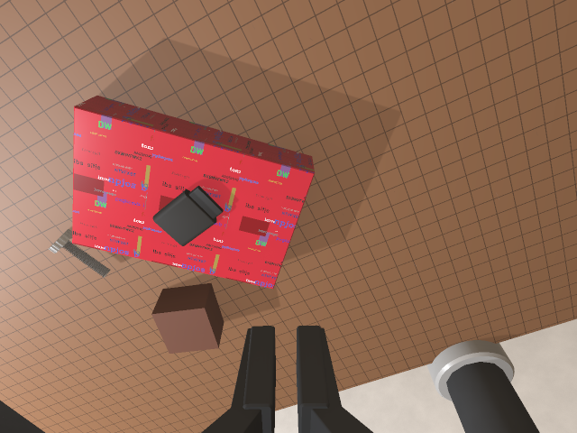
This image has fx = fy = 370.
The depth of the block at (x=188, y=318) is 35.8 cm.
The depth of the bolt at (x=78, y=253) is 34.6 cm.
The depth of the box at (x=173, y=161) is 27.7 cm.
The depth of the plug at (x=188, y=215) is 28.8 cm.
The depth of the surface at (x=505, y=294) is 39.2 cm.
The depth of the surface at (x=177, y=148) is 27.2 cm.
